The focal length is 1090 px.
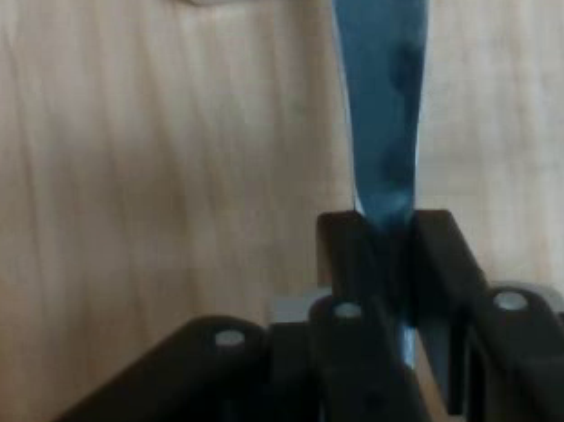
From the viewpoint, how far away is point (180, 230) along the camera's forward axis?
0.246 metres

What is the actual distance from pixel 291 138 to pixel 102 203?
0.046 m

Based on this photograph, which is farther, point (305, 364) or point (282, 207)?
point (282, 207)

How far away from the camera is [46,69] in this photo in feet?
0.821

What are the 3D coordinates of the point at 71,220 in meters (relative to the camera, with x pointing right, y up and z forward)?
(-0.048, -0.002, 0.250)

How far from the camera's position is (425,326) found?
0.181 meters

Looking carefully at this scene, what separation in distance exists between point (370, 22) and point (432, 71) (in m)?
0.053

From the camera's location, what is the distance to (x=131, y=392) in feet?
0.435

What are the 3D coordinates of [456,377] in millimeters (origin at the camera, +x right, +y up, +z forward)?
(25, -24, 162)

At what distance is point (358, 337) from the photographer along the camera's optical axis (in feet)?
0.468

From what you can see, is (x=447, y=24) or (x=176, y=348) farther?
(x=447, y=24)

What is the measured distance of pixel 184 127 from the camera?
0.245 m

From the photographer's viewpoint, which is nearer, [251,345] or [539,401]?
[539,401]

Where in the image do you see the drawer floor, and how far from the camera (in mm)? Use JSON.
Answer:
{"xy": [87, 169], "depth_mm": 249}

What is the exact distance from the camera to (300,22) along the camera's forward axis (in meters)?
0.240

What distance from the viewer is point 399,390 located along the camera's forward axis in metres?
0.125

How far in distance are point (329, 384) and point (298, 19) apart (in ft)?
0.424

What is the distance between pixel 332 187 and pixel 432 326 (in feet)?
0.229
